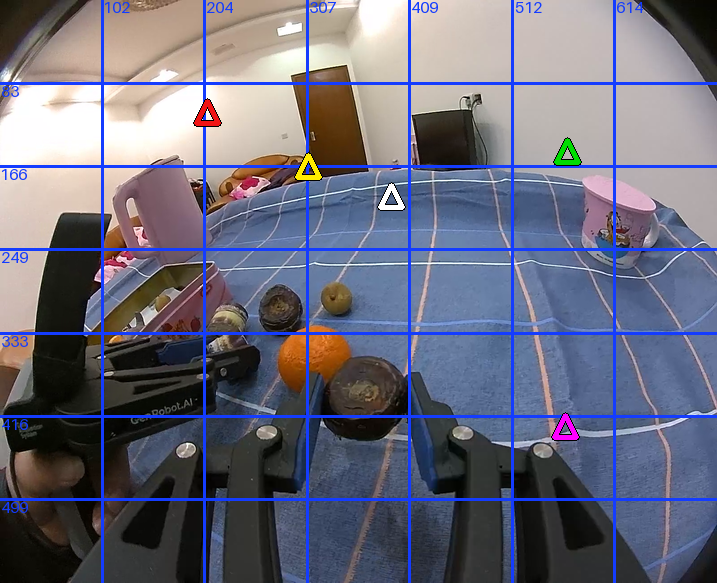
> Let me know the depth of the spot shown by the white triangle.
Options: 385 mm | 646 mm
385 mm
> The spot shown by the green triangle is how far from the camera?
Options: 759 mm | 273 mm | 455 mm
759 mm
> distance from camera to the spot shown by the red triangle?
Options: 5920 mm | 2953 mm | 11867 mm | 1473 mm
2953 mm
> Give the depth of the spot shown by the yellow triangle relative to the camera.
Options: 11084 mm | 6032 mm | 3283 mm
3283 mm
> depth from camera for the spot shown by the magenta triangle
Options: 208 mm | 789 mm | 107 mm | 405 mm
107 mm
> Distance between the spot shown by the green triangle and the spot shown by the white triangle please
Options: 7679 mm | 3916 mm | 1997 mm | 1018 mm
1018 mm
